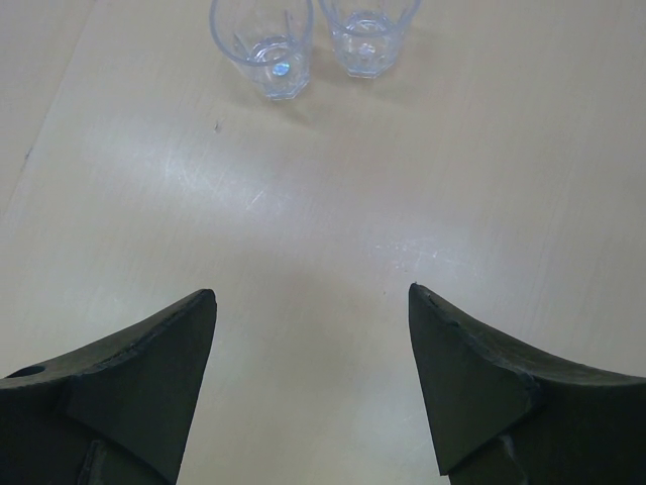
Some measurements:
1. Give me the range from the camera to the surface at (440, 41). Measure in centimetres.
30.4
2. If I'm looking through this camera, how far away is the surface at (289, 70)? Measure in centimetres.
30.8
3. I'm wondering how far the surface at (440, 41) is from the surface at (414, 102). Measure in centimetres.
5.2
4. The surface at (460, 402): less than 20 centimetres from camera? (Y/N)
Y.
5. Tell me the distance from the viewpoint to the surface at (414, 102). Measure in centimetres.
30.2
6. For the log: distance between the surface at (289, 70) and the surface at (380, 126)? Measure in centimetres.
8.4
